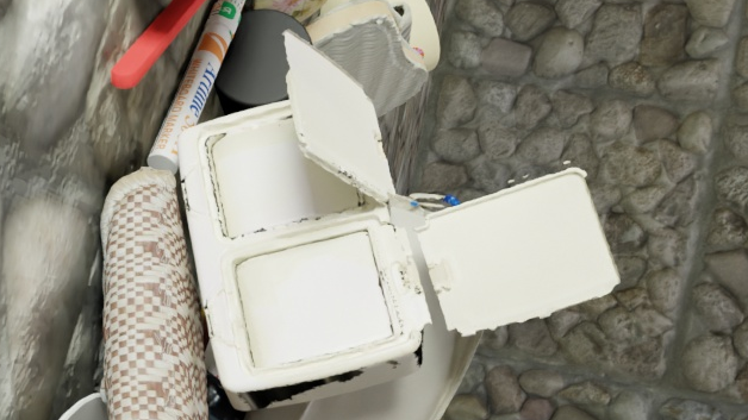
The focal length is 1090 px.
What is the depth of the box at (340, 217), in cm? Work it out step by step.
Edges: (200, 300), (585, 172)
True span: about 17.8 cm
Span in the image = sqrt((585 - 200)^2 + (300 - 172)^2) = 406 px
Depth = focal length * true span / span in the image = 1090 * 17.8 / 406 = 47.8 cm
